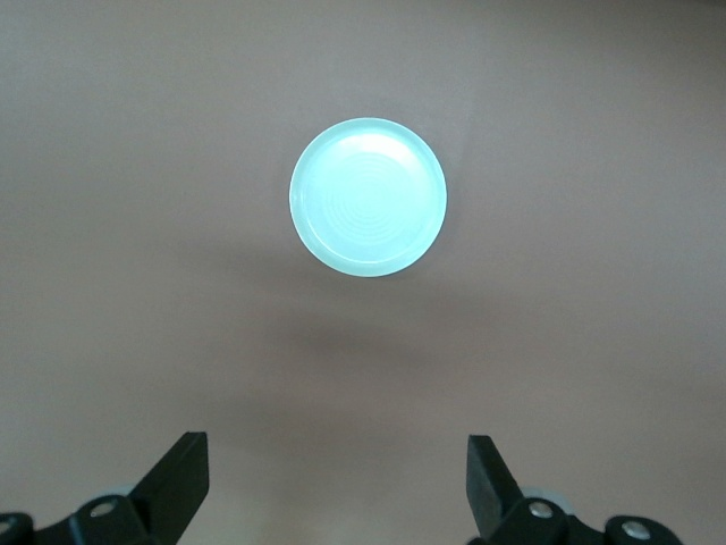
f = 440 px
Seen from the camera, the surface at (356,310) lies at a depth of 56.0cm.
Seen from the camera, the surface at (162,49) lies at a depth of 50.1cm.
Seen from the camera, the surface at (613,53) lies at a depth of 48.9cm.
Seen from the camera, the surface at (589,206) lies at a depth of 52.4cm.
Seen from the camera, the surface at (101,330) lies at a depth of 57.5cm.
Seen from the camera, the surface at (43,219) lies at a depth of 54.6cm.
